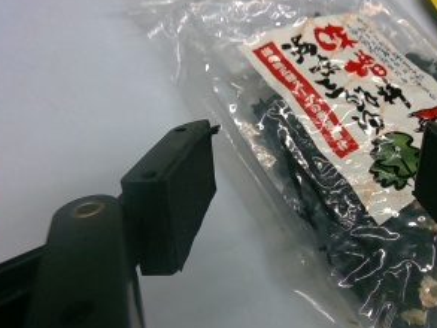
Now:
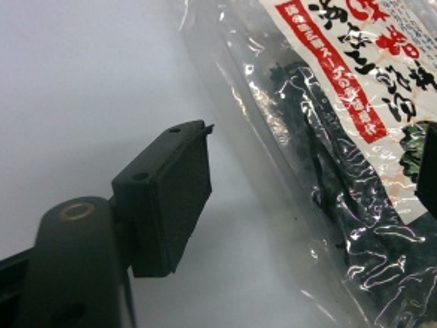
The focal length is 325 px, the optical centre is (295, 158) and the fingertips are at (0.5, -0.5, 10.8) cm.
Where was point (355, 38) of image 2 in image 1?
[325, 67]
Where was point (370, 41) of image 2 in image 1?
[339, 67]
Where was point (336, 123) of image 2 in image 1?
[310, 143]
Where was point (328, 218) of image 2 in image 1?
[311, 226]
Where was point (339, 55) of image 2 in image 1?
[310, 85]
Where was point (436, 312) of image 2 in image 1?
[415, 300]
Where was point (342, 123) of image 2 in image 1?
[316, 143]
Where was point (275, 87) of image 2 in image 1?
[256, 120]
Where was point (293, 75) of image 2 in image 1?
[270, 108]
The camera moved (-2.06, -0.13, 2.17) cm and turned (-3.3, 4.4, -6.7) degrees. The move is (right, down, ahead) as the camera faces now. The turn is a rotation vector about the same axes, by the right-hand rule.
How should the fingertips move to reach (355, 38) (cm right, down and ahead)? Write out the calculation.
In image 1: (325, 67)
Lens distortion: small
Without the rotation = (325, 67) rotated by (3.3, -4.4, 6.7) degrees = (312, 50)
Parallax in x = 312 - 355 = -43 px
Pixels from centre = 312 - 295 = 17 px
Depth = (focal length * move right - pixels from centre * move ahead) / parallax = (325 * (-2.06) - 17 * 2.17) / (-43) = (-669.5 - 36.89) / (-43) = -706.39 / (-43) = 16.4 cm
Right of the camera = (x - centre x) * depth / focal length = (355 - 295) * 16.4 / 325 = 3.0 cm
Down from the camera = (y - centre y) * depth / focal length = (38 - 158) * 16.4 / 325 = -6.1 cm
From the fingertips = (right, down, depth) - fingertips = (3.0, -6.1, 16.4) - (0.5, -0.5, 10.8) = (2.5, -5.6, 5.6) cm
If I closed now, would that point be between the fingertips? no
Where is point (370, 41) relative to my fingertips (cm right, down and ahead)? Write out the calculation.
In image 1: (339, 67)
Lens distortion: small
Without the rotation = (339, 67) rotated by (3.3, -4.4, 6.7) degrees = (326, 52)
Parallax in x = 326 - 370 = -44 px
Pixels from centre = 326 - 295 = 31 px
Depth = (focal length * move right - pixels from centre * move ahead) / parallax = (325 * (-2.06) - 31 * 2.17) / (-44) = (-669.5 - 67.27) / (-44) = -736.77 / (-44) = 16.7 cm
Right of the camera = (x - centre x) * depth / focal length = (370 - 295) * 16.7 / 325 = 3.9 cm
Down from the camera = (y - centre y) * depth / focal length = (41 - 158) * 16.7 / 325 = -6.0 cm
From the fingertips = (right, down, depth) - fingertips = (3.9, -6.0, 16.7) - (0.5, -0.5, 10.8) = (3.4, -5.5, 5.9) cm
If I closed now, would that point be between the fingertips? no
